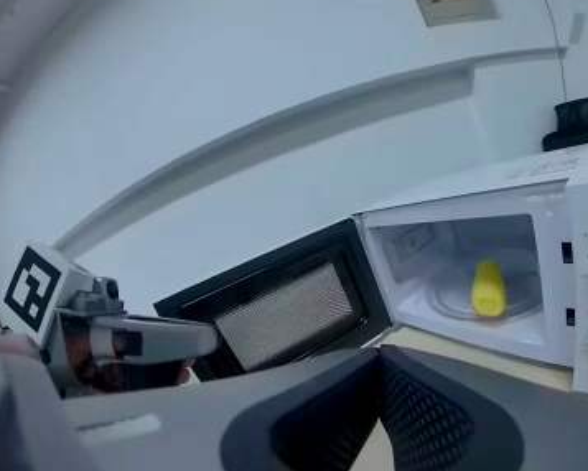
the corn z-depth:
278 mm
